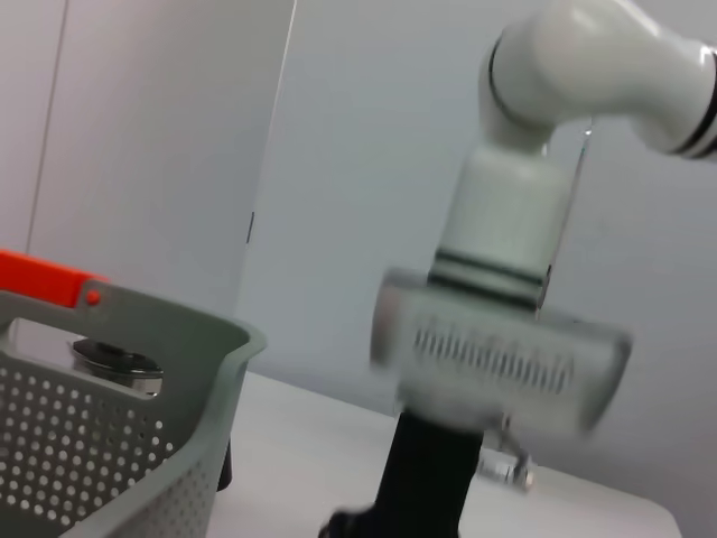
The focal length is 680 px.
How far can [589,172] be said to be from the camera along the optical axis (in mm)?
836

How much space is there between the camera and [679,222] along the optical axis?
0.821 metres

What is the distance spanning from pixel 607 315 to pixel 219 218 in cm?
49.4

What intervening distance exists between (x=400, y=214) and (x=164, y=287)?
315 mm

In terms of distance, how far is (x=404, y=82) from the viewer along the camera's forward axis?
2.857 feet

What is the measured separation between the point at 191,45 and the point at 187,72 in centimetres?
2.6

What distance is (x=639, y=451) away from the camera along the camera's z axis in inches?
33.65

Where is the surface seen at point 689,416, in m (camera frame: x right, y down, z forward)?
(0.411, 0.174, 0.838)

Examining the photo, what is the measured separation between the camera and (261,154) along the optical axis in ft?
2.990

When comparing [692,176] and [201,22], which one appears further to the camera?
[692,176]

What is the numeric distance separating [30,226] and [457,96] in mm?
532

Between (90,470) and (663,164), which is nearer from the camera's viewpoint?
(90,470)

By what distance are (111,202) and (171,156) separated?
10.0cm

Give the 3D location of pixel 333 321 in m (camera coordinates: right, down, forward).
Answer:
(-0.024, 0.064, 0.921)

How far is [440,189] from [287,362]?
0.314 meters

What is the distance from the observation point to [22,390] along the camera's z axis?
1.418 feet

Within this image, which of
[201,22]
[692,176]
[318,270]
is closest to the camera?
[201,22]

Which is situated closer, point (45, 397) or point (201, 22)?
point (45, 397)

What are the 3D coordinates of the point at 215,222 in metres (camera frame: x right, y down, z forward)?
(-0.166, -0.063, 0.838)

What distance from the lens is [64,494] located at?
0.430 metres

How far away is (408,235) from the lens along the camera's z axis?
88.9 cm

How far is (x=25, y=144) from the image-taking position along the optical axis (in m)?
0.514

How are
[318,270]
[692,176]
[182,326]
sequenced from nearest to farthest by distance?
[182,326]
[692,176]
[318,270]
